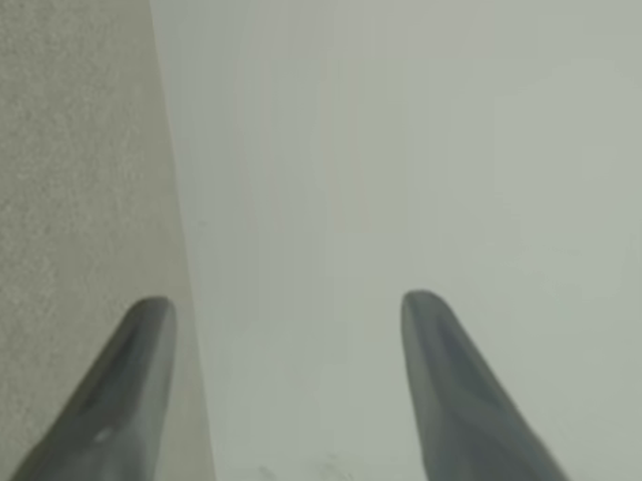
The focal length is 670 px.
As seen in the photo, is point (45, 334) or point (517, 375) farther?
point (517, 375)

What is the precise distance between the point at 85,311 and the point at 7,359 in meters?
0.052

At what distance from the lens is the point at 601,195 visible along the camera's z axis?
25.21 inches

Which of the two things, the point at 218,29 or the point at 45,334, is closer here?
the point at 45,334

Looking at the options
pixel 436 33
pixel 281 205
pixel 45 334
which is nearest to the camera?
pixel 45 334

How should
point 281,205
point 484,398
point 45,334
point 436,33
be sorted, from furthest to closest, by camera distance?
point 281,205, point 436,33, point 45,334, point 484,398

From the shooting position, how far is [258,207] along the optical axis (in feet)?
2.262

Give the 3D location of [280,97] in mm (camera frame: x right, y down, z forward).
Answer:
(-38, -133, 626)

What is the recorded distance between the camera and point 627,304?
2.296 feet

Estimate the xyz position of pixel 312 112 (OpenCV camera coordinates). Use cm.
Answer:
(-0.8, -12.0, 63.0)

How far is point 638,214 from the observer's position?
646 mm

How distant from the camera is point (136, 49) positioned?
30.1 cm

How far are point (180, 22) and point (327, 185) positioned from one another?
204 millimetres

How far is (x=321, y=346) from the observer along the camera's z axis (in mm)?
776

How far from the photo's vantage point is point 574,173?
2.078 feet

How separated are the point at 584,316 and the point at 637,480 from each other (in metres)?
0.272

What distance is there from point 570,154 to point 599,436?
14.97 inches

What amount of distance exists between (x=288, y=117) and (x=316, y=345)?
0.278 metres

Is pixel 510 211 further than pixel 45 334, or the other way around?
pixel 510 211

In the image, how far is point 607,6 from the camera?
0.555 metres

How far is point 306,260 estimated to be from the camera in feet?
2.355

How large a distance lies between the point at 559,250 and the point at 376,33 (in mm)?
286

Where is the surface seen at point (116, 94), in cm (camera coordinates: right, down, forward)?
(-8.4, -6.0, 27.4)
